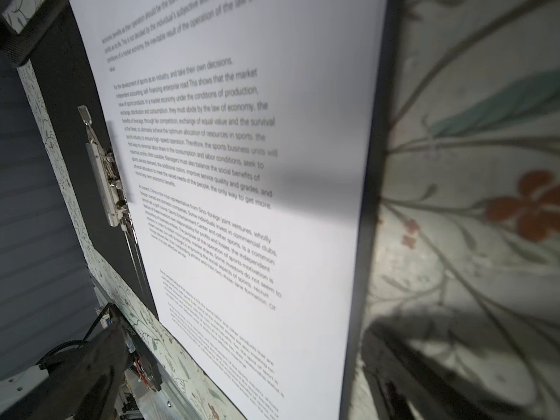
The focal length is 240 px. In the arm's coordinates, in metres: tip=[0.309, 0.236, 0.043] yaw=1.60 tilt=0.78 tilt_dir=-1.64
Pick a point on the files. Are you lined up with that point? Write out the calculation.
Files: pixel (249, 157)
Where the gripper would land if lowered straight down: (292, 292)
Offset right in the picture ≈ -0.025 m
Offset up in the picture ≈ 0.058 m
Picture right, in the arm's axes = (cos(yaw), sin(yaw)) = (cos(1.60), sin(1.60)) = (-0.029, 1.000)
Picture up, in the arm's axes = (-sin(yaw), cos(yaw)) = (-1.000, -0.029)
Move = offset right × picture right + offset up × picture up = -0.025 × (-0.029, 1.000) + 0.058 × (-1.000, -0.029) = (-0.057, -0.027) m
Target = tip + move = (0.309, 0.236) + (-0.057, -0.027) = (0.252, 0.209) m
Distance to move = √((-0.057)² + (-0.027)²) = 0.063 m
Lined up (within 0.02 m)? 0.063 ≥ 0.02, so no
